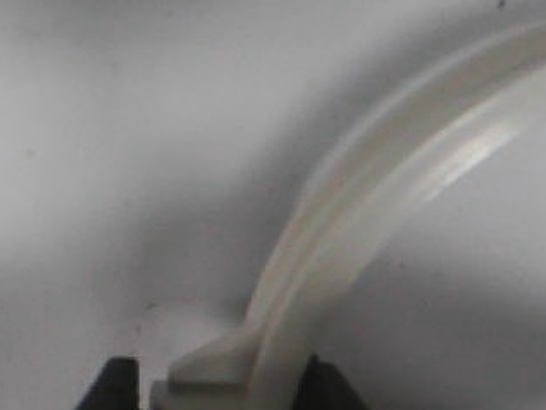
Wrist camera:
Give the 3D distance separating pixel (24,262) and pixel (536,369).
=> around 3.5 inches
depth from camera for pixel (31,316)
=> around 5.2 inches
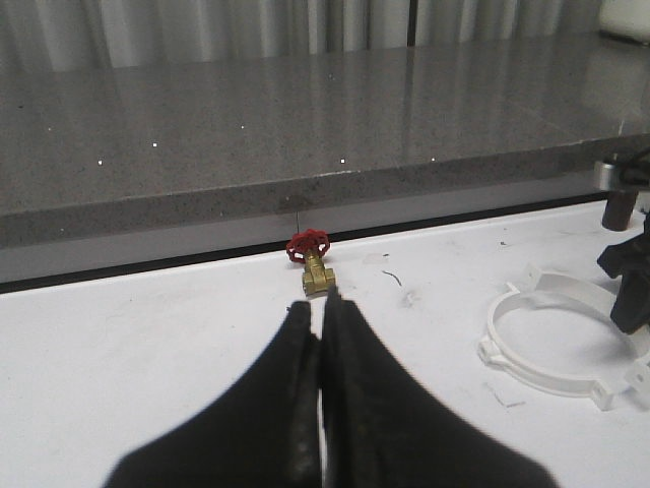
Give the 3D distance separating pixel (248,426) and pixel (499,202).
=> around 25.6 inches
depth from camera for pixel (248,426)
=> around 2.7 inches
